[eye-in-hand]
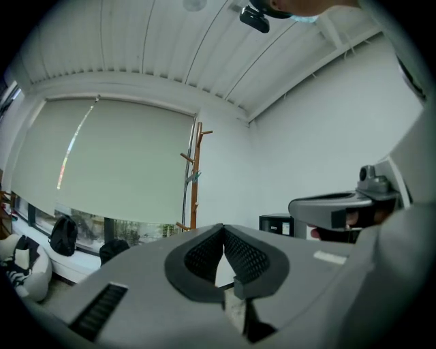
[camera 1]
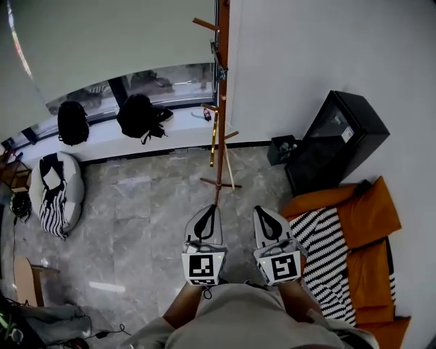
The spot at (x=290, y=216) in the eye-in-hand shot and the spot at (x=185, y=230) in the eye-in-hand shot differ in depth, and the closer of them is the spot at (x=185, y=230) in the eye-in-hand shot.
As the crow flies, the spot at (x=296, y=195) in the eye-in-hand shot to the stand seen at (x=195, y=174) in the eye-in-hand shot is 1219 mm.
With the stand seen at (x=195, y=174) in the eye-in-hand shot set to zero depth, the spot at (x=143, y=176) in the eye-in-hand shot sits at 570 mm.
